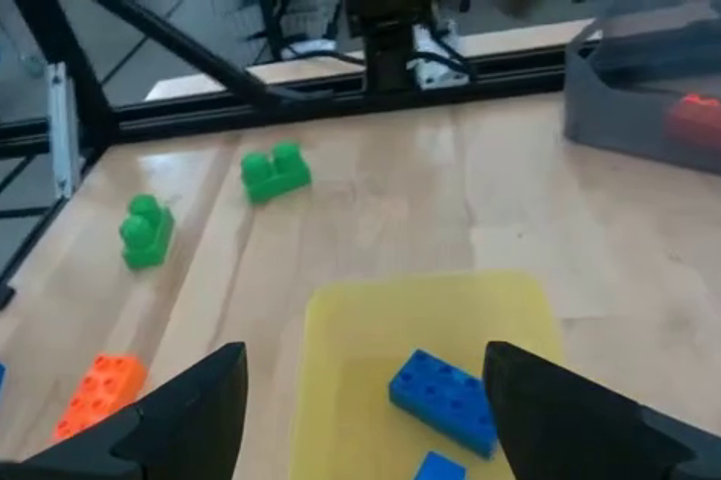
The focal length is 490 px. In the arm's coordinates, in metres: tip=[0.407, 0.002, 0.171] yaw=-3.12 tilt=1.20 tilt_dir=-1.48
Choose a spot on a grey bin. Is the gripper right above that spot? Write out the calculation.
Grey bin: at (680, 99)
Going straight down, the gripper lands: below the image
Error right in the image ≈ 0.247 m
Error up in the image ≈ 0.294 m
Image right, in the arm's axes = (cos(yaw), sin(yaw)) = (cos(-3.12), sin(-3.12)) = (-1.000, -0.022)
Image up, in the arm's axes = (-sin(yaw), cos(yaw)) = (0.022, -1.000)
Move = error right * image right + error up * image up = 0.247 * (-1.000, -0.022) + 0.294 * (0.022, -1.000) = (-0.241, -0.299) m
Target = tip + move = (0.407, 0.002) + (-0.241, -0.299) = (0.166, -0.297) m
Distance to move = sqrt((-0.241)^2 + (-0.299)^2) = 0.384 m
Lined up (within 0.02 m)? 0.384 >= 0.02, so no
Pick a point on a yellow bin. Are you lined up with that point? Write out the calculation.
Yellow bin: at (345, 329)
Going straight down, the gripper lands: below the image
Error right in the image ≈ -0.019 m
Error up in the image ≈ 0.129 m
Image right, in the arm's axes = (cos(yaw), sin(yaw)) = (cos(-3.12), sin(-3.12)) = (-1.000, -0.022)
Image up, in the arm's axes = (-sin(yaw), cos(yaw)) = (0.022, -1.000)
Move = error right * image right + error up * image up = -0.019 * (-1.000, -0.022) + 0.129 * (0.022, -1.000) = (0.022, -0.129) m
Target = tip + move = (0.407, 0.002) + (0.022, -0.129) = (0.429, -0.127) m
Distance to move = sqrt(0.022^2 + (-0.129)^2) = 0.131 m
Lined up (within 0.02 m)? 0.131 >= 0.02, so no
